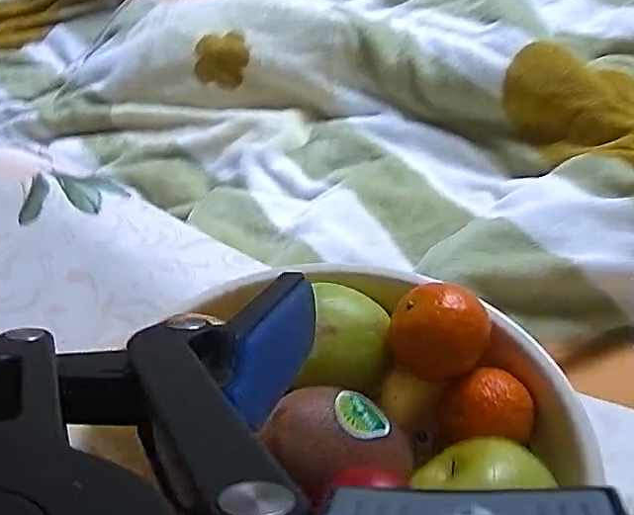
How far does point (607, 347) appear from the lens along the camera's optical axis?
456 mm

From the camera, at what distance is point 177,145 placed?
27.28 inches

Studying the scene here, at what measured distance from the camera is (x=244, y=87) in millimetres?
704

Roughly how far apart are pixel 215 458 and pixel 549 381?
199 millimetres

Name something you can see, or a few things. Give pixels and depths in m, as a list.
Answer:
- stickered kiwi (336, 429): 0.225 m
- green apple (346, 335): 0.261 m
- bowl (578, 419): 0.235 m
- mandarin (440, 315): 0.254 m

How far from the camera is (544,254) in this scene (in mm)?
466

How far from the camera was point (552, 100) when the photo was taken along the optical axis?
585mm

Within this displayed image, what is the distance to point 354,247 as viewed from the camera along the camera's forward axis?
54.8 centimetres

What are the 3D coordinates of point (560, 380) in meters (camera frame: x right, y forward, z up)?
(0.082, 0.245, -0.045)

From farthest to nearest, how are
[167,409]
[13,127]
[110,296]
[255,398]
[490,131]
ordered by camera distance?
[13,127] > [490,131] > [110,296] > [255,398] > [167,409]

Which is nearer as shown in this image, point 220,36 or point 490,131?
point 490,131

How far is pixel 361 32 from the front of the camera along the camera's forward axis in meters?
0.682

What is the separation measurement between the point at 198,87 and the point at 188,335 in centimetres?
64.6

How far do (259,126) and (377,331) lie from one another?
0.448 meters

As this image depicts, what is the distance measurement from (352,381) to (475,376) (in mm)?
43

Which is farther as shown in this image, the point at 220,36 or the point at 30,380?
the point at 220,36

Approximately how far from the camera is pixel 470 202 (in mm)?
583

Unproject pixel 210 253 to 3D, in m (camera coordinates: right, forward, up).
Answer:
(-0.055, 0.376, 0.001)
